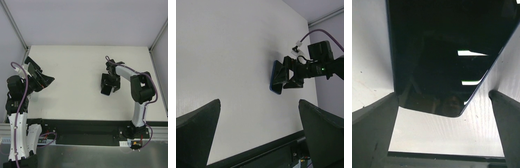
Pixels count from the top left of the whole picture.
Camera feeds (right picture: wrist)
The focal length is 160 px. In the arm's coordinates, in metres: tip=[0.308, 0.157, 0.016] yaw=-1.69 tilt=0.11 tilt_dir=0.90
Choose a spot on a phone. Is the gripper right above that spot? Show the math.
Phone: at (450, 36)
Going straight down, the gripper lands at: (444, 93)
Gap right in the image ≈ 0.005 m
Gap up in the image ≈ 0.065 m
Image right, in the arm's axes = (cos(yaw), sin(yaw)) = (cos(-1.69), sin(-1.69)) = (-0.119, -0.993)
Image up, in the arm's axes = (-sin(yaw), cos(yaw)) = (0.993, -0.119)
Move = gap right * image right + gap up * image up = 0.005 * (-0.119, -0.993) + 0.065 * (0.993, -0.119) = (0.064, -0.013) m
Target = tip + move = (0.308, 0.157) + (0.064, -0.013) = (0.372, 0.144) m
Distance to move = sqrt(0.064^2 + (-0.013)^2) = 0.065 m
Lined up (within 0.02 m)? 0.065 >= 0.02, so no
